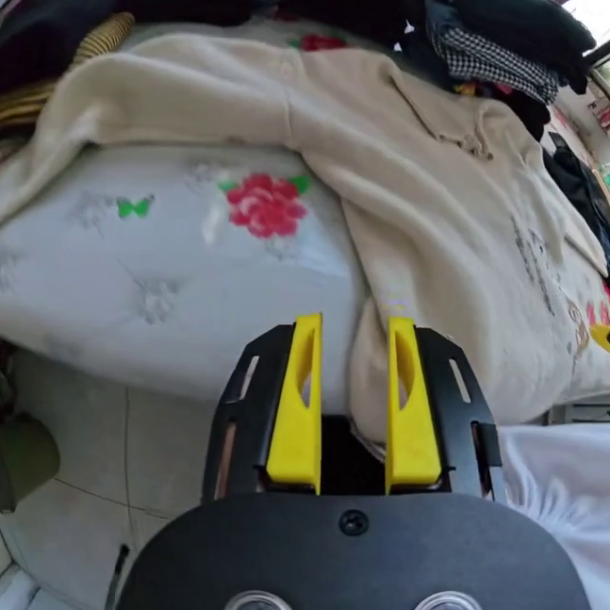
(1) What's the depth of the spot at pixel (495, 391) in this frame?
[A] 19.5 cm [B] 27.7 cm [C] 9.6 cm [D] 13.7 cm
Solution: B
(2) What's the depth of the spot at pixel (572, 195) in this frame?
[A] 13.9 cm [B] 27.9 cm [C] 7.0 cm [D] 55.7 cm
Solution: D
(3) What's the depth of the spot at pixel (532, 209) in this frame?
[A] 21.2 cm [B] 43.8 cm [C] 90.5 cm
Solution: B
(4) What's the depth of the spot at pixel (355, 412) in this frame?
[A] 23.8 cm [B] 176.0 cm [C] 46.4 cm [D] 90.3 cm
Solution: A
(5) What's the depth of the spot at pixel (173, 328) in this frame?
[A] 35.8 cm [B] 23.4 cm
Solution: B
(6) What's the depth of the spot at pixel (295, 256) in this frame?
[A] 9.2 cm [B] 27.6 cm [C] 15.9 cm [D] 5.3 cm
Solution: B
